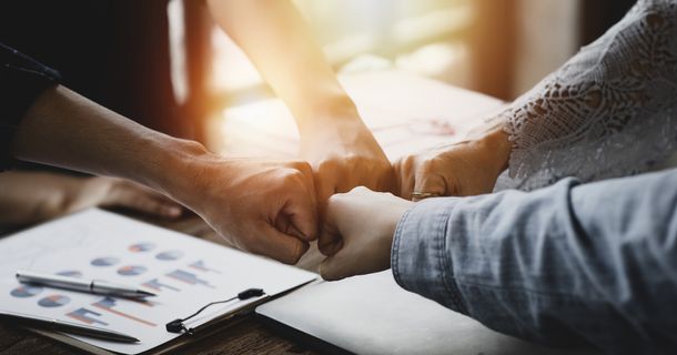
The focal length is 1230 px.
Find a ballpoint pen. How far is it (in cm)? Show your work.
Location: (81, 284)
Endpoints: (17, 275), (154, 295)
Apparent span = sqrt((154 - 17)^2 + (295 - 275)^2) = 138 px
Actual span ≈ 13.0 cm
Depth = focal length * actual span / apparent span = 1230 * 13.0 / 138 = 115.9 cm
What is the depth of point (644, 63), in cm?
133.0
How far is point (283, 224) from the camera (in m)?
1.186
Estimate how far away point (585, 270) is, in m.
0.910
